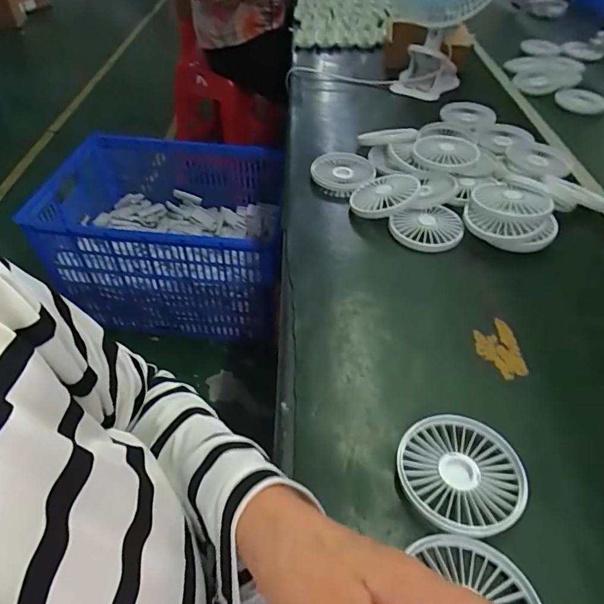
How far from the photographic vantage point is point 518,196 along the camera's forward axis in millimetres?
520

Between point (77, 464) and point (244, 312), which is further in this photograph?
point (244, 312)

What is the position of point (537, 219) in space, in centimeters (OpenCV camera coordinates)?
(26.3, -9.3, 49.3)

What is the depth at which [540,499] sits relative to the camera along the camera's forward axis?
1.048 feet

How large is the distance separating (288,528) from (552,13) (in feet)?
6.740

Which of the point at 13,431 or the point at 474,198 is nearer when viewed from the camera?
the point at 13,431

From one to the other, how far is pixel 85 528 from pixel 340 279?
36.0 centimetres

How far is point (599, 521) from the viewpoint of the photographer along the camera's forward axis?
1.029 feet

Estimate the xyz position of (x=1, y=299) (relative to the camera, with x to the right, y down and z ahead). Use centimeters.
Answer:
(-14.0, -0.1, 20.6)

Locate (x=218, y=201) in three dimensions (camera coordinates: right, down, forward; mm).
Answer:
(-261, -312, 1379)

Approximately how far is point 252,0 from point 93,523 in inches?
50.17

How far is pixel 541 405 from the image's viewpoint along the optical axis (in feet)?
1.252

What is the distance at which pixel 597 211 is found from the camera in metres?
0.541

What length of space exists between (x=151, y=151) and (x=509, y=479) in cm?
125.9

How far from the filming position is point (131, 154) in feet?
4.262

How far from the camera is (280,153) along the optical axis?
4.240 feet

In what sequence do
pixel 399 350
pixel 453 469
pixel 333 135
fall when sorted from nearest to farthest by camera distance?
pixel 453 469, pixel 399 350, pixel 333 135

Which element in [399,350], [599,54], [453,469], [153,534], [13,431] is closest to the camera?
[13,431]

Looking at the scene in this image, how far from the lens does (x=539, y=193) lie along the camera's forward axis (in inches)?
20.59

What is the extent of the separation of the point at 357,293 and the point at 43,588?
0.367 m

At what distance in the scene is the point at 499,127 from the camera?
0.720m

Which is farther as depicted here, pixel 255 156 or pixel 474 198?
pixel 255 156

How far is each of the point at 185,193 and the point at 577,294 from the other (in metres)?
1.152
